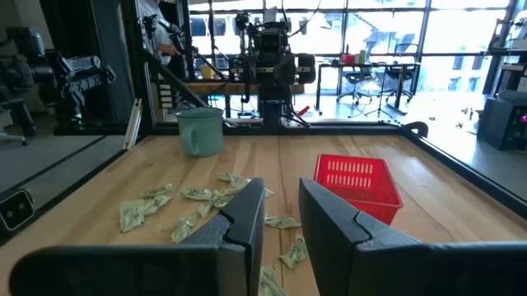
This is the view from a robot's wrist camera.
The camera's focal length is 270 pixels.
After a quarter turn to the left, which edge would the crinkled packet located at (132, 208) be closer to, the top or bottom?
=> bottom
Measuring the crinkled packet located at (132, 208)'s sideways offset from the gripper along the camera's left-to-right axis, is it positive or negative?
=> negative
